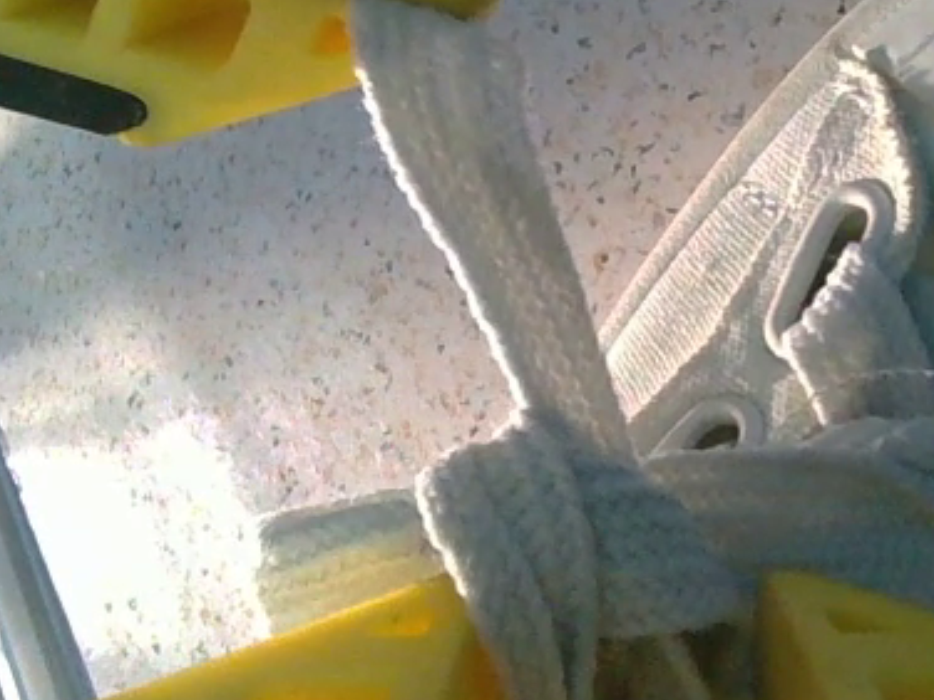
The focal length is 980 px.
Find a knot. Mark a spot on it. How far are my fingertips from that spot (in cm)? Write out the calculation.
Where the fingertips would meet: at (626, 621), depth ≈ 9.3 cm
Knot: at (567, 554), depth ≈ 7.7 cm
Forward = object depth - fingertip depth = 7.7 - 9.3 = -1.6 cm
Right of the fingertips ≈ -0.5 cm
Down from the fingertips ≈ -1.1 cm
Distance = √(forward² + right² + down²) = √((-1.6)² + (-0.5)² + (-1.1)²) = 2.0 cm
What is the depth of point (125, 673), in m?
0.276
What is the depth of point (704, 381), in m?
0.122
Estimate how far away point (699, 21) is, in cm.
19.0
